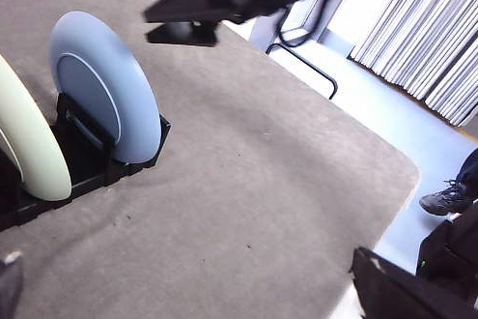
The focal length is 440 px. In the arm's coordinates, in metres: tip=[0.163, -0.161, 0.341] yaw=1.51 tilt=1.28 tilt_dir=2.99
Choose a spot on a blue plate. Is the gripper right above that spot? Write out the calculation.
Blue plate: at (105, 85)
Where the gripper would land: below the picture
Error right in the picture ≈ -0.051 m
Error up in the picture ≈ 0.343 m
Picture right, in the arm's axes = (cos(yaw), sin(yaw)) = (cos(1.51), sin(1.51)) = (0.061, 0.998)
Picture up, in the arm's axes = (-sin(yaw), cos(yaw)) = (-0.998, 0.061)
Move = error right · picture right + error up · picture up = -0.051 · (0.061, 0.998) + 0.343 · (-0.998, 0.061) = (-0.345, -0.030) m
Goal = tip + move = (0.163, -0.161) + (-0.345, -0.030) = (-0.182, -0.191) m
Distance to move = √((-0.345)² + (-0.030)²) = 0.346 m
Lined up (within 0.02 m)? 0.346 ≥ 0.02, so no
